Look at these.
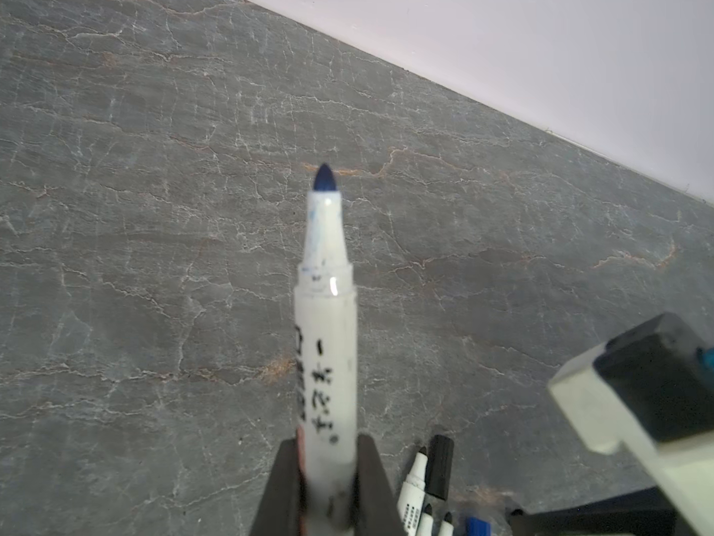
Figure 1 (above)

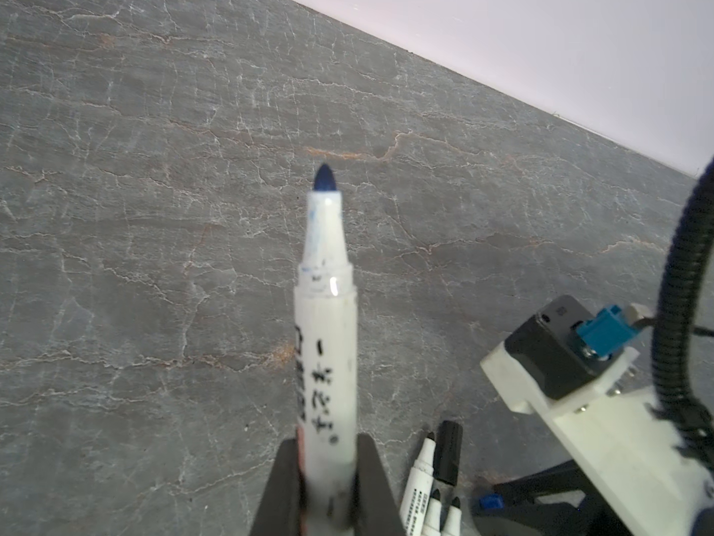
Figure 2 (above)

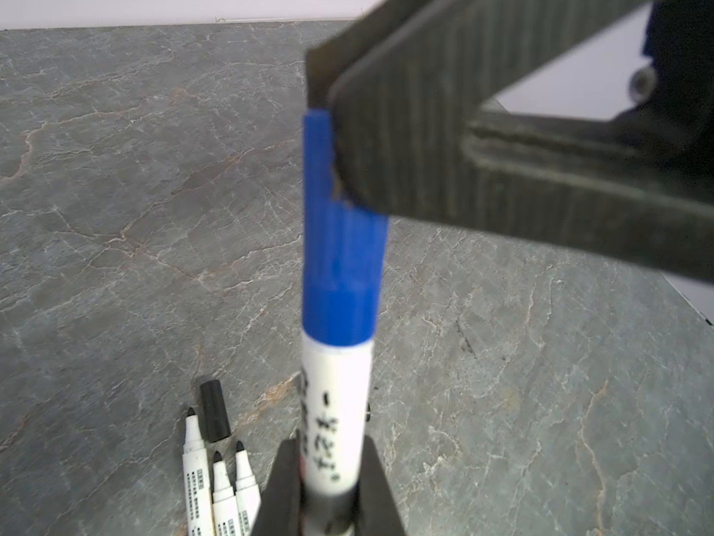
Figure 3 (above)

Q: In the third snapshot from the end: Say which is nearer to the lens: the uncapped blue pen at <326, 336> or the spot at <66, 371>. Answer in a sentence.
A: Comparing the uncapped blue pen at <326, 336> and the spot at <66, 371>, the smaller distance from the camera belongs to the uncapped blue pen at <326, 336>.
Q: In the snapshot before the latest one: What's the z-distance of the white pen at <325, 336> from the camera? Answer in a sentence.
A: The distance between the lens and the white pen at <325, 336> is 2.6 inches.
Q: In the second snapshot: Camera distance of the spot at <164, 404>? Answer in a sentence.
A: The estimated depth of the spot at <164, 404> from the camera is 7.2 inches.
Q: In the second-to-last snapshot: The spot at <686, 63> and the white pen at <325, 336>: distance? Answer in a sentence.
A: The actual distance between the spot at <686, 63> and the white pen at <325, 336> is close to 23.6 inches.
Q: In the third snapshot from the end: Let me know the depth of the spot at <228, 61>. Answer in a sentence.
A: The camera sees the spot at <228, 61> at a depth of 12.6 inches.
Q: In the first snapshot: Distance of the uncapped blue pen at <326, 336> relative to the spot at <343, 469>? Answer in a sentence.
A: The real-world distance between the spot at <343, 469> and the uncapped blue pen at <326, 336> is approximately 1.0 inches.
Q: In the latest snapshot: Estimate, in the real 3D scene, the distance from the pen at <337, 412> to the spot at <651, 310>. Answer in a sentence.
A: The pen at <337, 412> and the spot at <651, 310> sit about 20.9 inches from each other.
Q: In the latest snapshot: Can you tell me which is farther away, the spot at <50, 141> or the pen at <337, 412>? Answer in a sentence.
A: Measured from the camera, the farther of the spot at <50, 141> and the pen at <337, 412> is the spot at <50, 141>.
